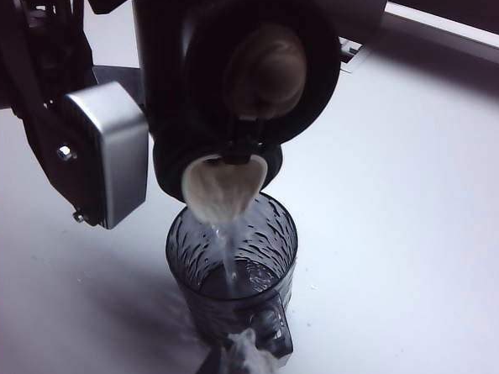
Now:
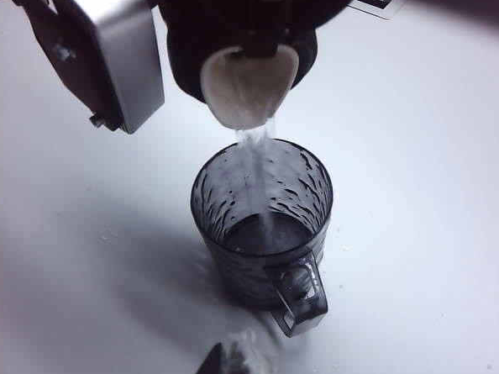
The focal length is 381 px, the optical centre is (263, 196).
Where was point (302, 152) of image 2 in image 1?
[270, 201]
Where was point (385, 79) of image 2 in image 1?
[348, 127]
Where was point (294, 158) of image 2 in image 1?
[263, 205]
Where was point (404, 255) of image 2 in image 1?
[367, 293]
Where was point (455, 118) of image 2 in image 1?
[412, 164]
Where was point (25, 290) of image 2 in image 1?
out of view
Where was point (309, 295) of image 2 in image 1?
[278, 335]
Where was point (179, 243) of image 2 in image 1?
[153, 284]
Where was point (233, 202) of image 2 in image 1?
[206, 245]
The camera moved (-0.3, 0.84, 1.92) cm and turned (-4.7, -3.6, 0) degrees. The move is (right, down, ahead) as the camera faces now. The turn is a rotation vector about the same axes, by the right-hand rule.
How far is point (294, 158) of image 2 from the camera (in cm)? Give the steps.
In image 1: (263, 205)
Lens distortion: small
Without the rotation = (263, 205) rotated by (4.7, 3.6, 0) degrees = (287, 174)
Disparity in y = 174 − 158 = 16 px
Pixels from centre = 174 − 196 = -22 px
Depth = (focal length × move down − pixels from centre × move ahead) / disparity = (381 × 0.84 − (-22) × 1.92) / 16 = (320.04 − (-42.24)) / 16 = 362.28 / 16 = 22.6 cm
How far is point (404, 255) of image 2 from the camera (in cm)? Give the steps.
In image 1: (367, 293)
Lens distortion: small
Without the rotation = (367, 293) rotated by (4.7, 3.6, 0) degrees = (391, 262)
Disparity in x = 391 − 404 = -13 px
Pixels from centre = 391 − 263 = 128 px
Depth = (focal length × move right − pixels from centre × move ahead) / disparity = (381 × (-0.3) − 128 × 1.92) / (-13) = (-114.3 − 245.76) / (-13) = -360.06 / (-13) = 27.7 cm
